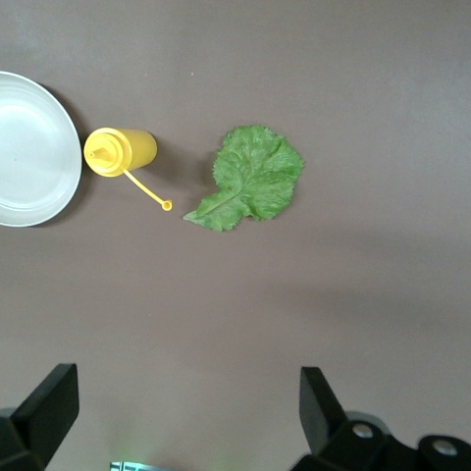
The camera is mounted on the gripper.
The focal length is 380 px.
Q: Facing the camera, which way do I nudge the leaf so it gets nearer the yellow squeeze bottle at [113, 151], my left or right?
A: right
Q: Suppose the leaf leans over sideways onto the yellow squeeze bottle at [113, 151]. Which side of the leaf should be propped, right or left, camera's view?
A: left
